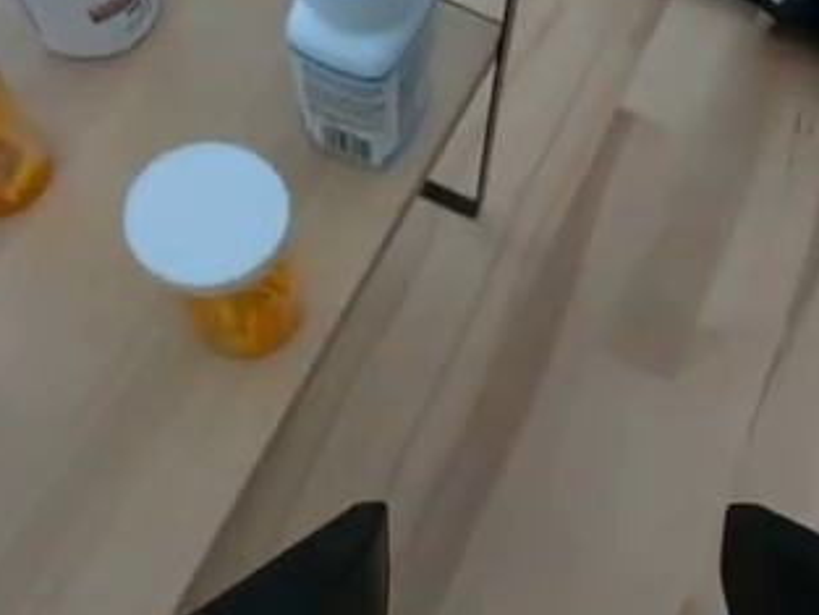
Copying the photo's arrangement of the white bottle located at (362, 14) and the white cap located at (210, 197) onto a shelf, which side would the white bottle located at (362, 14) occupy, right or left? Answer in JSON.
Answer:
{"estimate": "right"}
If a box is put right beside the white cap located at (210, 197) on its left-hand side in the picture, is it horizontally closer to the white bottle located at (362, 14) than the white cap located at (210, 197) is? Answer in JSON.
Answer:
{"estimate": "no"}
